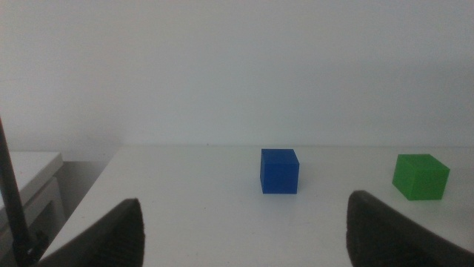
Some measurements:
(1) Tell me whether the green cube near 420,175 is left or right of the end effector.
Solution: right
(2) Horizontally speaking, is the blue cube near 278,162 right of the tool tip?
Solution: yes
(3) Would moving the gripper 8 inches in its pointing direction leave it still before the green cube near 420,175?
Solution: yes
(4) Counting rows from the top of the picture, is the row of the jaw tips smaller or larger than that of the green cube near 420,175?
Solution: larger
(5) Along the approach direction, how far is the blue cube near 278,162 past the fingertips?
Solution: 336 millimeters
